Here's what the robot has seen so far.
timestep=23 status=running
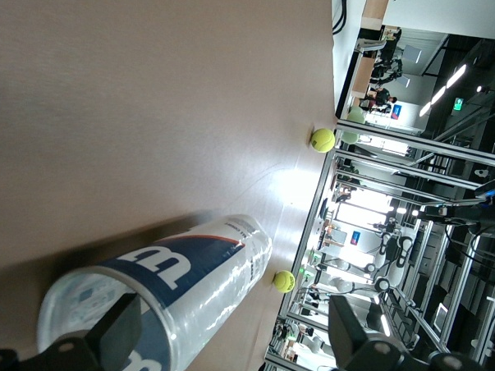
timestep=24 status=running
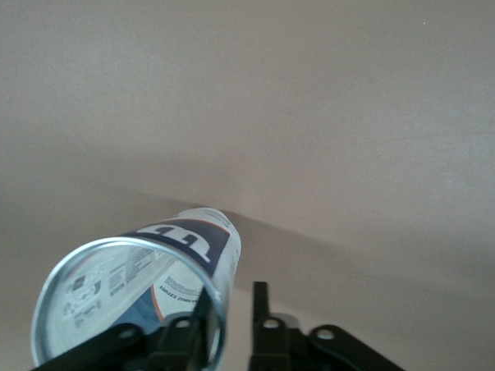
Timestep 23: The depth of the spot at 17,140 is 12.7 centimetres.
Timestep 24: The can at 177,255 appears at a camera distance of 13.7 centimetres.
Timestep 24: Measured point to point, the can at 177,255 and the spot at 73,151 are 26.4 centimetres apart.
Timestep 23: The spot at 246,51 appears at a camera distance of 31.6 centimetres.
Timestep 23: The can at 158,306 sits 15.0 centimetres from the camera.
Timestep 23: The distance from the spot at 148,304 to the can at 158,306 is 0.4 centimetres.
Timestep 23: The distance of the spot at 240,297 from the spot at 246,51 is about 23.1 centimetres.
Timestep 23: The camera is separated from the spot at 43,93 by 13.2 centimetres.
